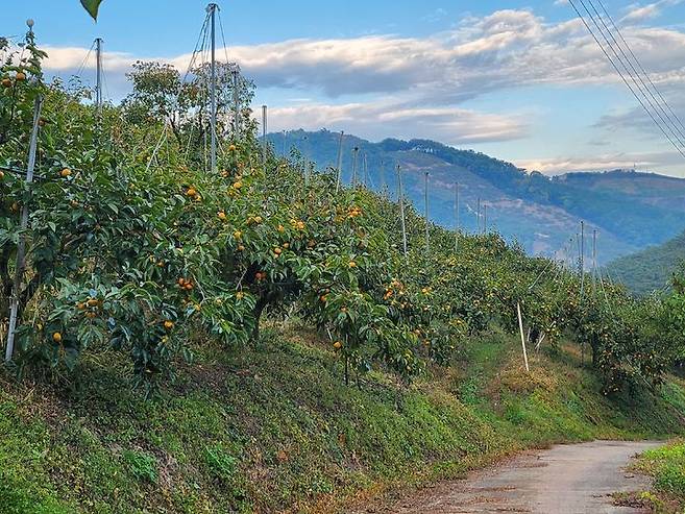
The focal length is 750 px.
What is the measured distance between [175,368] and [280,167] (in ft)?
45.8

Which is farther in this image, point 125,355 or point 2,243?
point 125,355

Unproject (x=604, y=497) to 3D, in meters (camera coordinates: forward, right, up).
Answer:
(9.21, 3.20, -2.95)

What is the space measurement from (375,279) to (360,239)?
3.60 ft

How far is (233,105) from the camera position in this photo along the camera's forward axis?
22.2m

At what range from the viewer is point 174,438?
7.76 meters

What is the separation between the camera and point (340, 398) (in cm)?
1207

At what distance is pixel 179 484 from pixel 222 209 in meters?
3.14

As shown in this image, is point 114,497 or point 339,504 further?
point 339,504

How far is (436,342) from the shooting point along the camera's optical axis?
661 inches

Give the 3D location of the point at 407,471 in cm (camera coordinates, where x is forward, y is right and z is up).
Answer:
(1153, 99, -329)

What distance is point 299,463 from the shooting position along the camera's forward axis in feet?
30.8

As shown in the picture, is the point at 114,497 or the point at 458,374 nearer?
the point at 114,497

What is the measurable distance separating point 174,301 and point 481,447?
997 cm

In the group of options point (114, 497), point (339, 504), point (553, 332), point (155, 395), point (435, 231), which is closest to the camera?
point (114, 497)

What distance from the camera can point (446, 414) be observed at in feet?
52.4

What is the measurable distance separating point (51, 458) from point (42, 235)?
6.59 feet

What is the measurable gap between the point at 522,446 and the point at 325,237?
32.9ft

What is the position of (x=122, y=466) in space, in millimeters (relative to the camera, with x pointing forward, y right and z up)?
(6681, -1952, -1860)

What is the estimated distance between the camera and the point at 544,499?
9.22 metres

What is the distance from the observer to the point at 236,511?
7.70 meters

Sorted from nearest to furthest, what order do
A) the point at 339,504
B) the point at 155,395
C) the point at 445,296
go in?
1. the point at 155,395
2. the point at 339,504
3. the point at 445,296

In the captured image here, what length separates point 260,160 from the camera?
20.0m
